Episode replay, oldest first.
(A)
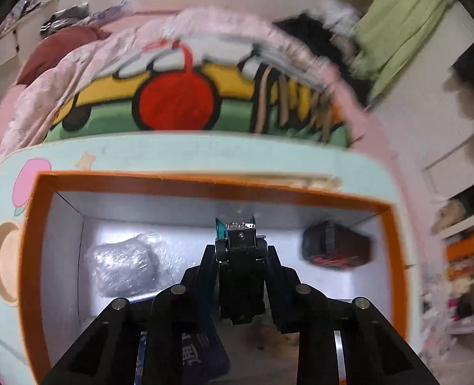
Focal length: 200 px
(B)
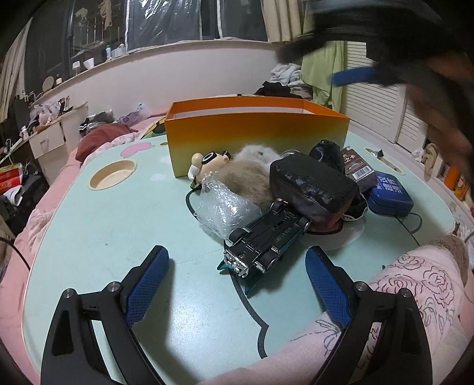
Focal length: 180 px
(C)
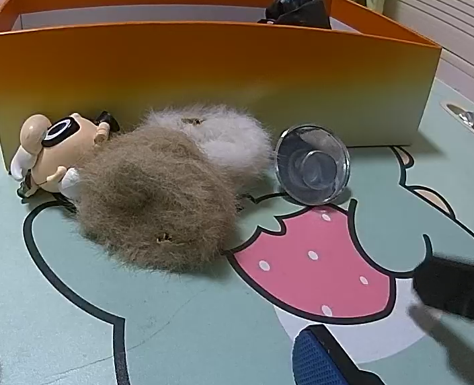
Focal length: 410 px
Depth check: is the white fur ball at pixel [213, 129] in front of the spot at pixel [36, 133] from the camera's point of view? no
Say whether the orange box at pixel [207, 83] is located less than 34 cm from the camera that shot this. yes
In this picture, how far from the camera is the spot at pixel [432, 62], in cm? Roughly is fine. about 21 cm
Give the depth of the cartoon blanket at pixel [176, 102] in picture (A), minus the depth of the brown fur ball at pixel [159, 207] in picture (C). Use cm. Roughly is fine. 3 cm
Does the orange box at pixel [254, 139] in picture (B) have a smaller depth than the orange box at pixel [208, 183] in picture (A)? no
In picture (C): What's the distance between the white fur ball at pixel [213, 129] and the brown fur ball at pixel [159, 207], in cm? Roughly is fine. about 5 cm
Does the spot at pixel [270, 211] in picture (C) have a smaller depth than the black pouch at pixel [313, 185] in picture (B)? no
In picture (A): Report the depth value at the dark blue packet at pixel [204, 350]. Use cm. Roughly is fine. about 8 cm
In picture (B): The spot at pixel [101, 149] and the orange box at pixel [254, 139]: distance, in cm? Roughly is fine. about 58 cm
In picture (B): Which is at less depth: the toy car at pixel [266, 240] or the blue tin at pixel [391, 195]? the toy car
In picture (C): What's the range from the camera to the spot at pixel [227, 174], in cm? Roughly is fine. about 15 cm
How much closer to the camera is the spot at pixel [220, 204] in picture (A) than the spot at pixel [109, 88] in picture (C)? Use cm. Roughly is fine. 5 cm
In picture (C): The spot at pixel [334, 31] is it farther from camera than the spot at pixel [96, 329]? yes
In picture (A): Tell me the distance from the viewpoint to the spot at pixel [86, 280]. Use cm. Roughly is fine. about 10 cm
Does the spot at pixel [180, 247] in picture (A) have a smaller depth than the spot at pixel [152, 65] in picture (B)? yes
